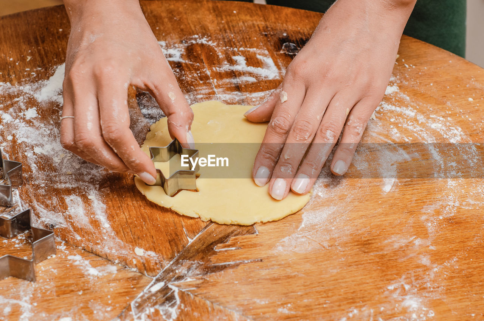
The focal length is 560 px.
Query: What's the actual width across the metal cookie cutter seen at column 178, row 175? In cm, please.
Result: about 3 cm
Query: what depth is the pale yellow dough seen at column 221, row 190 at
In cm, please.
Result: about 42 cm
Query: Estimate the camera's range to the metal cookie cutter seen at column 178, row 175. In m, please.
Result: about 0.41 m
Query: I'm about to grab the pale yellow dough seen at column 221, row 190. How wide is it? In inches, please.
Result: about 4 in
